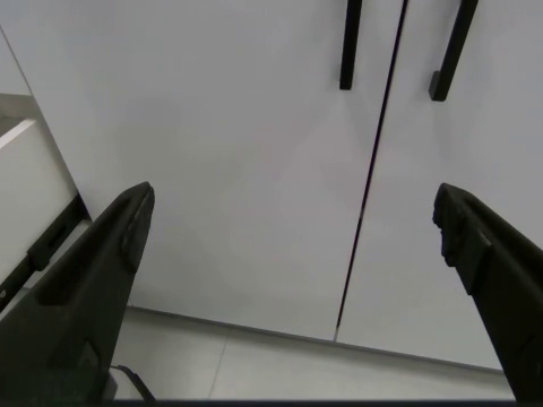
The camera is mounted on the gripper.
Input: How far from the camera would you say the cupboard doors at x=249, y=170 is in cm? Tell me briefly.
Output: I'd say 43.9 cm.
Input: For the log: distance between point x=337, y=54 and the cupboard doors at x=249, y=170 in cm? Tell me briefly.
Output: Best guess: 16.8 cm.
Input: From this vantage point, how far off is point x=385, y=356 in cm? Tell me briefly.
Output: Estimated at 72.4 cm.
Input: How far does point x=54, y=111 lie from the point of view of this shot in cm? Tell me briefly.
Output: 43.0 cm, roughly.
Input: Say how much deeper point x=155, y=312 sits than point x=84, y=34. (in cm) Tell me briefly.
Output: Around 43.8 cm deeper.
